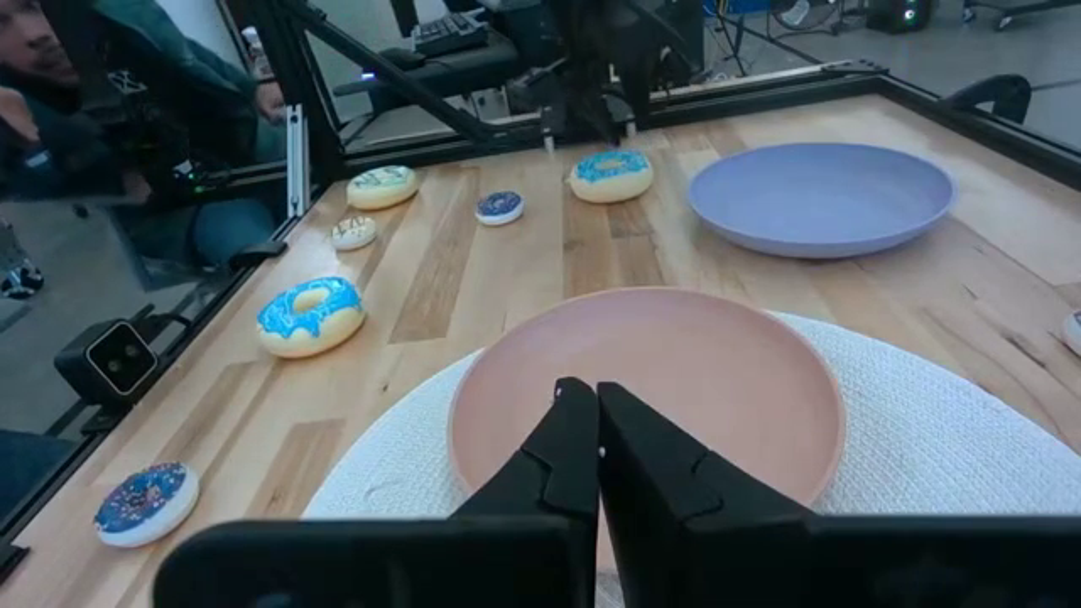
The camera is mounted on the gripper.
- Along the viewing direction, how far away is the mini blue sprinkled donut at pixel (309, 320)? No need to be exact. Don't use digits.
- Forty centimetres
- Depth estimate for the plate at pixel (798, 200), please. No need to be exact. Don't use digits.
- Forty-seven centimetres
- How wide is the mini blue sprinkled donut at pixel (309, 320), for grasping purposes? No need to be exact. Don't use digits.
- Eight centimetres
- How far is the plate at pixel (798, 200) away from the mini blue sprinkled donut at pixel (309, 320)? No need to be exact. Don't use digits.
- Forty-one centimetres
